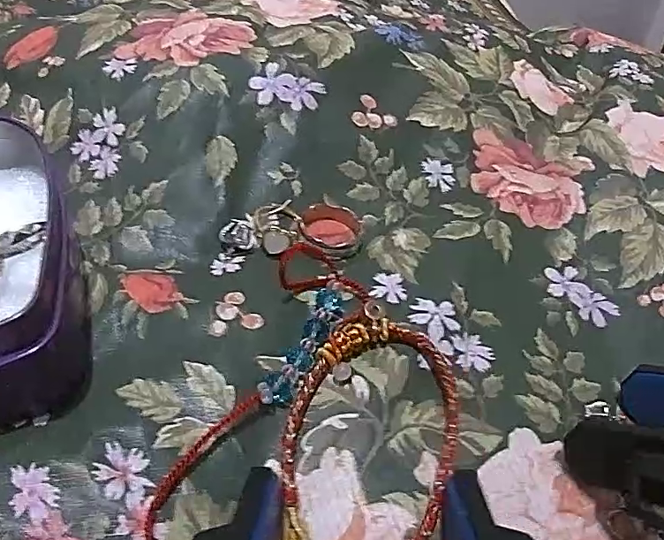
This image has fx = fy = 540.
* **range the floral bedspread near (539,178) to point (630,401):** 4in
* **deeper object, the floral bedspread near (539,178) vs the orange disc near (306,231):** the floral bedspread
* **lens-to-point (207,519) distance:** 4in
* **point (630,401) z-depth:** 5in
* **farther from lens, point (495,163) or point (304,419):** point (495,163)
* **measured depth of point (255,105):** 8in
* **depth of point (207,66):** 8in
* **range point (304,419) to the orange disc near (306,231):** 3in
